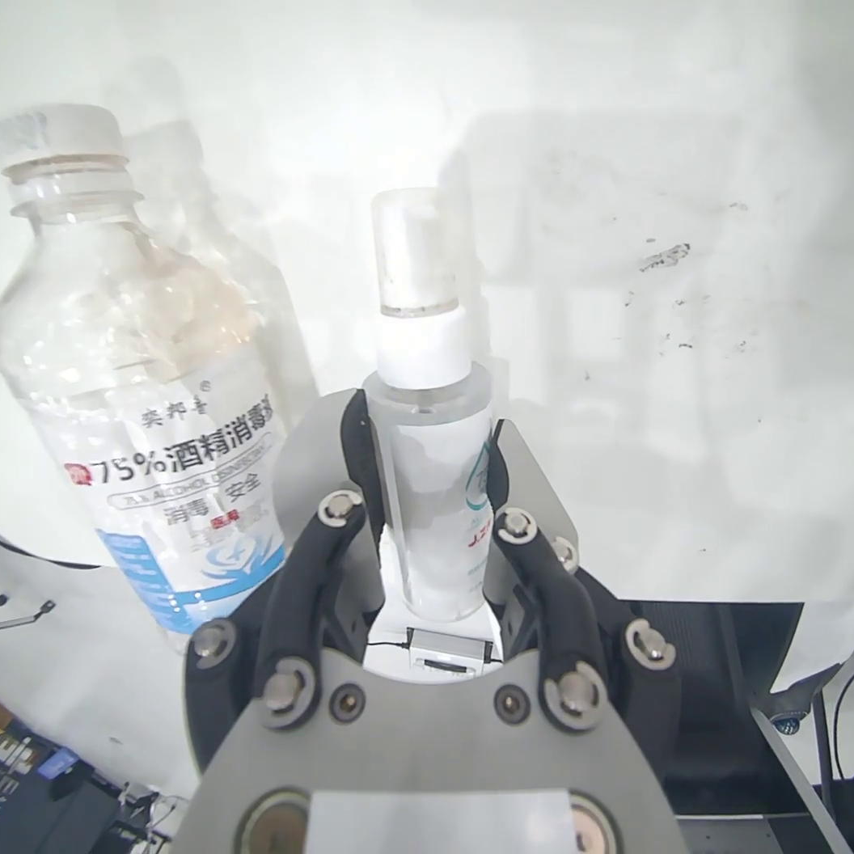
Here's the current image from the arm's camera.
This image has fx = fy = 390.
Input: Would you mind estimating how wide the bottle seen at (427,392) is in metres? A rough figure will do. Return JSON.
Output: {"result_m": 0.04}
